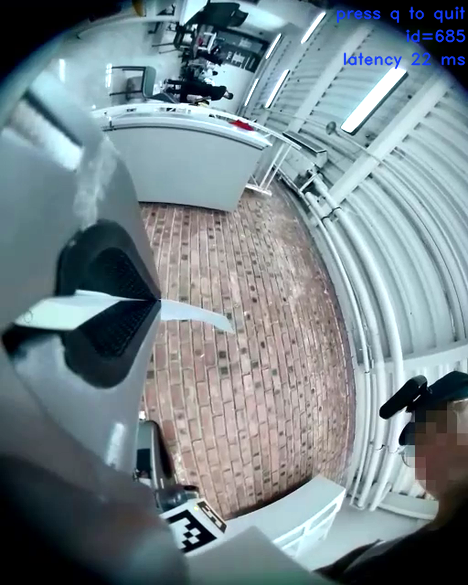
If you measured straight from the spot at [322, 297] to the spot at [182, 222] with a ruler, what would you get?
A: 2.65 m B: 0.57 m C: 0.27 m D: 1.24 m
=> D
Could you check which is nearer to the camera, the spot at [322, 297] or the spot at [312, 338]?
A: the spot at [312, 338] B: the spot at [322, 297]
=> A
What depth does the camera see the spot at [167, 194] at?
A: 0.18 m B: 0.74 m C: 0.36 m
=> B
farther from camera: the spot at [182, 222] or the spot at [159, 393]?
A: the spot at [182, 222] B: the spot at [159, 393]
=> A
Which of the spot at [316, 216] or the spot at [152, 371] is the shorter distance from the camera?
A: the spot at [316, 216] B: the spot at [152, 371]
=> B
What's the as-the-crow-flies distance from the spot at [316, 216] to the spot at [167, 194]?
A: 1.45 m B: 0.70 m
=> A
